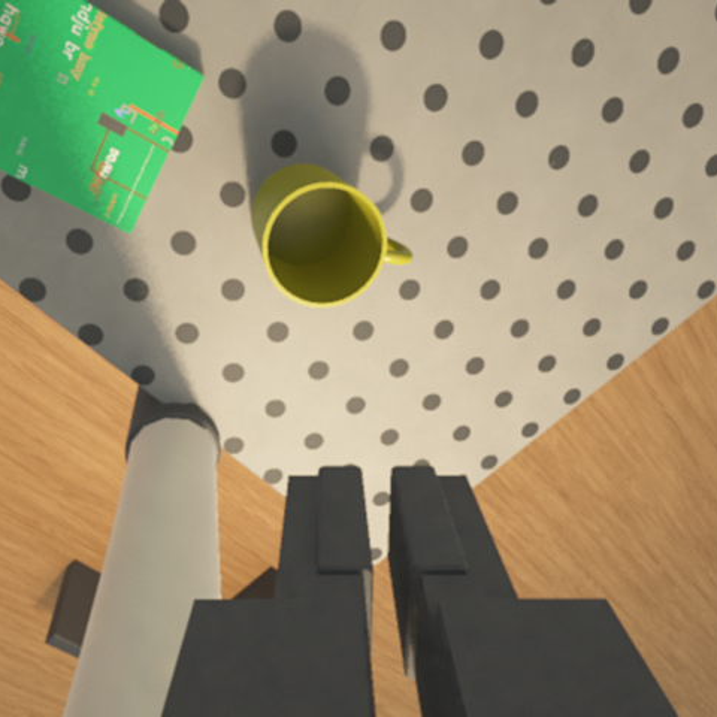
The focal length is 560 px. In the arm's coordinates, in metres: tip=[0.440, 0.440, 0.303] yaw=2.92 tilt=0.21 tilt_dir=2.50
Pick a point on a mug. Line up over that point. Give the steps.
Mug: pixel (320, 236)
Spot straight below the gripper: (246, 195)
Offset right in the picture ≈ 0.061 m
Offset up in the picture ≈ -0.036 m
Picture right, in the arm's axes = (cos(yaw), sin(yaw)) = (cos(2.92), sin(2.92)) = (-0.976, 0.220)
Picture up, in the arm's axes = (-sin(yaw), cos(yaw)) = (-0.220, -0.976)
Move = offset right × picture right + offset up × picture up = 0.061 × (-0.976, 0.220) + (-0.036) × (-0.220, -0.976) = (-0.052, 0.049) m
New position = tip + move = (0.440, 0.440) + (-0.052, 0.049) = (0.388, 0.489) m
Distance to move = √((-0.052)² + 0.049²) = 0.071 m
Lined up already (within 0.02 m)? 0.071 ≥ 0.02, so no
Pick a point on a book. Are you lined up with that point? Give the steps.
Book: pixel (35, 93)
Spot straight below the gripper: (246, 195)
Offset right in the picture ≈ -0.142 m
Offset up in the picture ≈ 0.080 m
Picture right, in the arm's axes = (cos(yaw), sin(yaw)) = (cos(2.92), sin(2.92)) = (-0.976, 0.220)
Picture up, in the arm's axes = (-sin(yaw), cos(yaw)) = (-0.220, -0.976)
Move = offset right × picture right + offset up × picture up = -0.142 × (-0.976, 0.220) + 0.080 × (-0.220, -0.976) = (0.121, -0.109) m
New position = tip + move = (0.440, 0.440) + (0.121, -0.109) = (0.561, 0.331) m
Distance to move = √(0.121² + (-0.109)²) = 0.163 m
Lined up (within 0.02 m)? 0.163 ≥ 0.02, so no
